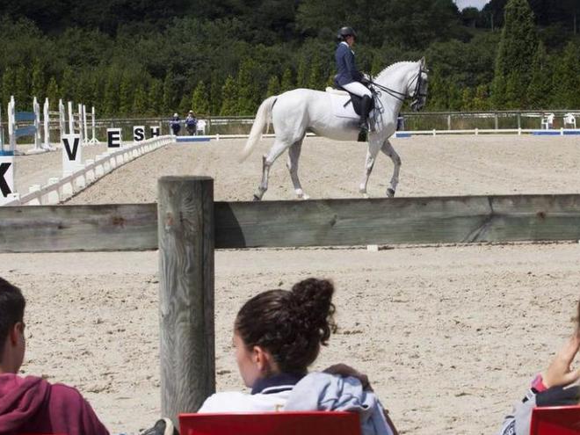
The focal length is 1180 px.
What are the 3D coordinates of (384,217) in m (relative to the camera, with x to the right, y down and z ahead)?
(0.37, 0.00, 4.68)

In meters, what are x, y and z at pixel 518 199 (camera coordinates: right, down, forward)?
(0.93, -0.07, 4.78)

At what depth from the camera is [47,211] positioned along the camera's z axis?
4.64 metres

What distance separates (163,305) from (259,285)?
5046 mm

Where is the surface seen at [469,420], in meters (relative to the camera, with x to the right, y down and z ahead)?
(0.83, 0.94, 5.45)

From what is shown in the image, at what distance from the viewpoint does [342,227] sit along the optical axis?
465 cm

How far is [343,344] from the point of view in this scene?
7.13 m

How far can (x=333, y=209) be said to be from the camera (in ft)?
15.2

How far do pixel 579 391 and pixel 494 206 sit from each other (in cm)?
171

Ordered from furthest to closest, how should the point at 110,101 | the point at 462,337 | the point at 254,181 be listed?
the point at 110,101 → the point at 254,181 → the point at 462,337

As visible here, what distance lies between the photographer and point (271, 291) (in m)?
3.17

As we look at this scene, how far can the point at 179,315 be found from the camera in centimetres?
423

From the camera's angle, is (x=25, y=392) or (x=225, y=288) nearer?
(x=25, y=392)

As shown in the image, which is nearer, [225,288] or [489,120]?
[225,288]

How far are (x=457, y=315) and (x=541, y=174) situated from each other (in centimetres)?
1316

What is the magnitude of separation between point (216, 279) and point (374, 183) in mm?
9525

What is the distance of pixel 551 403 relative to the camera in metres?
3.14

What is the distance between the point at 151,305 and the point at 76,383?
7.35 feet

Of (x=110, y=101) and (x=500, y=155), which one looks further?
(x=110, y=101)

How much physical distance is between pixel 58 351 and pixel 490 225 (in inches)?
129

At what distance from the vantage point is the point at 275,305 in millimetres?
3086

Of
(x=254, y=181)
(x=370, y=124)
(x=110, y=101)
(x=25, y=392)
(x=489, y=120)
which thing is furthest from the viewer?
(x=110, y=101)

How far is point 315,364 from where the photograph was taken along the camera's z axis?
6.55 m
